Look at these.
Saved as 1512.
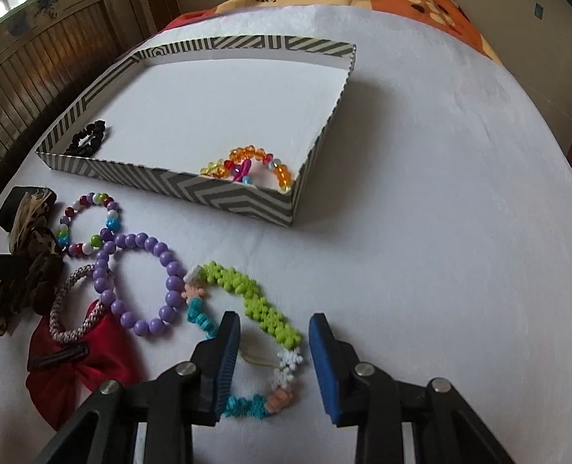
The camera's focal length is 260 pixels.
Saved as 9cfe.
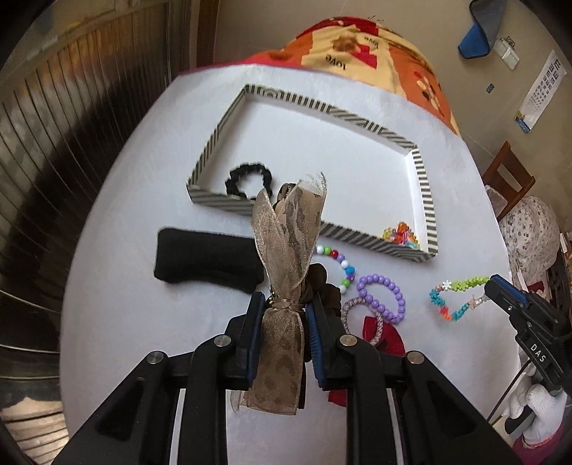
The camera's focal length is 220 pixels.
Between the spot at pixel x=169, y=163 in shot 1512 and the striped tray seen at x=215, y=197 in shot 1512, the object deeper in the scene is the spot at pixel x=169, y=163 in shot 1512.
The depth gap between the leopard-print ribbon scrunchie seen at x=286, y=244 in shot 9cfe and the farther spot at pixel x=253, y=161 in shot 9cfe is 19.4 cm.
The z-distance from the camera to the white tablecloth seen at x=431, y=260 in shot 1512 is 14.5 cm.
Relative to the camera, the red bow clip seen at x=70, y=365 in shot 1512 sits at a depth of 10.0 cm.
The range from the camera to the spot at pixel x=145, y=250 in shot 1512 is 15.4 cm.
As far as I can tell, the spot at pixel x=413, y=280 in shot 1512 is 13.8 cm from the camera.
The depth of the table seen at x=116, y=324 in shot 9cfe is 16.7 cm.
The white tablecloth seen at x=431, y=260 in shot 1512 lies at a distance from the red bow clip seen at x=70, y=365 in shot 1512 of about 23.5 cm.
